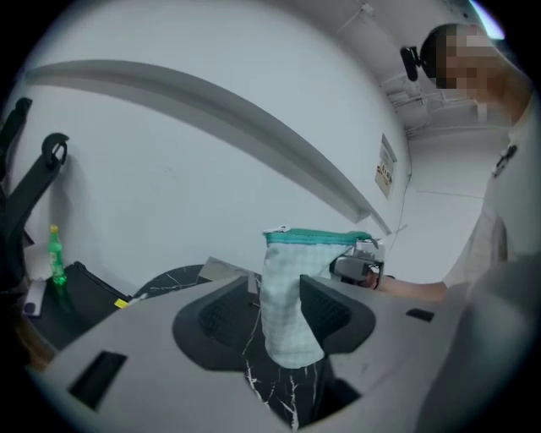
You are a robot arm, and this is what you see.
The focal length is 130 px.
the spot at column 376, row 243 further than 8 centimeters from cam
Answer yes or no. yes
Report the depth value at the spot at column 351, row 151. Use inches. About 27.6 inches.
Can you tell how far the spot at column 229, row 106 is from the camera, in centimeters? 49.8 centimeters, roughly.
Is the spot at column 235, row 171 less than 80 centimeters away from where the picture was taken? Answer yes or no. yes
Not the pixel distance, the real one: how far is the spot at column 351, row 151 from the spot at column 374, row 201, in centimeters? Around 48.9 centimeters.
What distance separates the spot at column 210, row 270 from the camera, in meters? I'd estimate 0.464 meters.
